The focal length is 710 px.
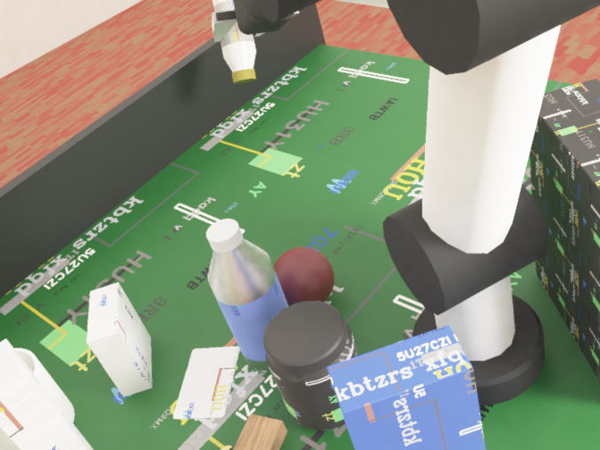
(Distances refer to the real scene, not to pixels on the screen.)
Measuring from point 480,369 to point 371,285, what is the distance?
0.595ft

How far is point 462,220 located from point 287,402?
9.58 inches

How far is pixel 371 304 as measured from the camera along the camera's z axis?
73.4 cm

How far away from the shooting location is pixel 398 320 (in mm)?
709

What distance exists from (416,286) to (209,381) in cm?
25.7

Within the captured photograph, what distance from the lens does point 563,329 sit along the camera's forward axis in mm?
653

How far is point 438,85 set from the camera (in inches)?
15.87

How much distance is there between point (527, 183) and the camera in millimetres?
815

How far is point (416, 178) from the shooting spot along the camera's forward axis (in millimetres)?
873

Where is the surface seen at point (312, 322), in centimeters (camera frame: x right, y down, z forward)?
(1.1, 8.4, 60.4)

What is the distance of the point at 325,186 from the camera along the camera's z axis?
907 mm

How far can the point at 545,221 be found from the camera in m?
0.626

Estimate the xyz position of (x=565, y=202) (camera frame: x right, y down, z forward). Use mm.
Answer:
(208, -18, 558)

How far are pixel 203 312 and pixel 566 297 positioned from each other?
0.380m

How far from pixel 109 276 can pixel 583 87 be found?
0.585m

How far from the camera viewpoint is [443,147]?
17.24 inches

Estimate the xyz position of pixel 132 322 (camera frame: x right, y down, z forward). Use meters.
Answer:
(-0.173, 0.101, 0.727)
